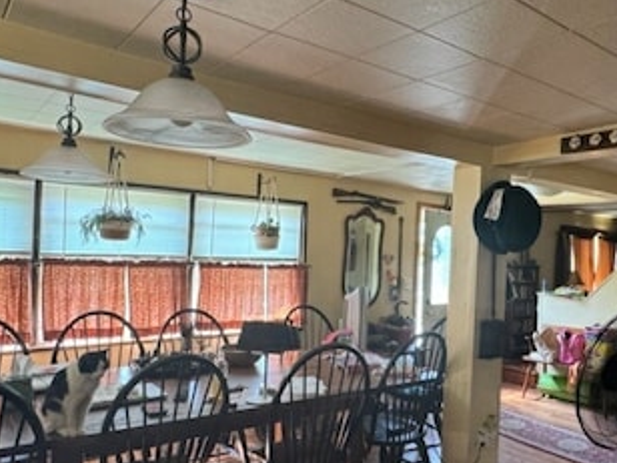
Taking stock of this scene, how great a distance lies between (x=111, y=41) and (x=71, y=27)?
0.47ft

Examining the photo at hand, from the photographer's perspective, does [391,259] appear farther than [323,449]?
Yes

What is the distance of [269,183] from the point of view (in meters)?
5.40

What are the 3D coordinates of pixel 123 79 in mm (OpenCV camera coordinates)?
(-699, -587, 2236)

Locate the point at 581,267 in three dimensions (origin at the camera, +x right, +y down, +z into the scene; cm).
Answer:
(409, 54, 750)

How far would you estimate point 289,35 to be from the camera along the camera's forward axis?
1.94 m

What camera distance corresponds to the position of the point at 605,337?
5.58 feet

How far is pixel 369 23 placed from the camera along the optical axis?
1787mm

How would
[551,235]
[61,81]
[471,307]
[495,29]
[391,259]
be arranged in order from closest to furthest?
[495,29] < [61,81] < [471,307] < [391,259] < [551,235]

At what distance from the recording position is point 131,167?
473 centimetres

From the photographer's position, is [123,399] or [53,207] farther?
[53,207]

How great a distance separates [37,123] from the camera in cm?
404

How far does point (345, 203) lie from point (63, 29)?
4.02 m

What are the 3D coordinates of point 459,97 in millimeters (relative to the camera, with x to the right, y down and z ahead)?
(715, -620, 2449)

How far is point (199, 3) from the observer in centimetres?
178

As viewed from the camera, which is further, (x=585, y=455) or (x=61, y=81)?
(x=585, y=455)

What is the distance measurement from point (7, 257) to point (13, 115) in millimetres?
1085

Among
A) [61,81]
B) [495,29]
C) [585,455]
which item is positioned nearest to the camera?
[495,29]

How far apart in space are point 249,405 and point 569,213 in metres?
6.50

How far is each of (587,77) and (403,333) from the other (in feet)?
13.4

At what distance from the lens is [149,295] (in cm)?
477

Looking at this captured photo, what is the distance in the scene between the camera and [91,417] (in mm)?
2471

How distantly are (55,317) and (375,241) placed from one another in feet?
10.5
